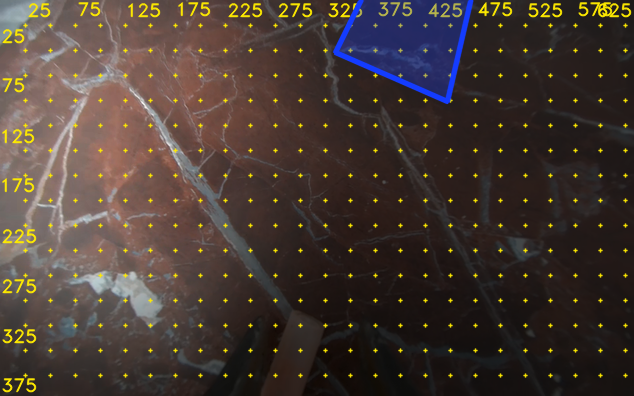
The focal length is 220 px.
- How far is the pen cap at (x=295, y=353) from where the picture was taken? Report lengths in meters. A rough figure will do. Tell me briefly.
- I'd say 0.09 m.
